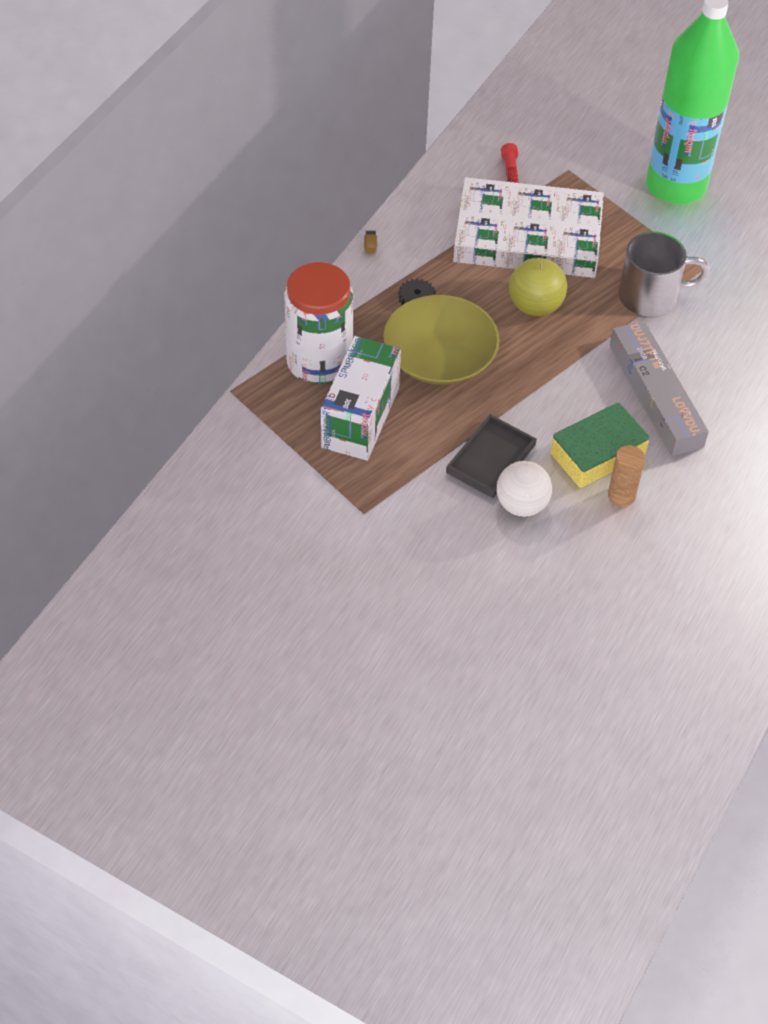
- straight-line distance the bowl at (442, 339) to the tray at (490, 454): 0.2 metres
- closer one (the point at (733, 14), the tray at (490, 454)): the tray at (490, 454)
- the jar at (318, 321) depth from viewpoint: 2.1 metres
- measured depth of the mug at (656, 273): 2.2 metres
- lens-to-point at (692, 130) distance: 2.3 metres
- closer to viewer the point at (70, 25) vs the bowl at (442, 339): the bowl at (442, 339)
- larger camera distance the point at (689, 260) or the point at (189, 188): the point at (189, 188)
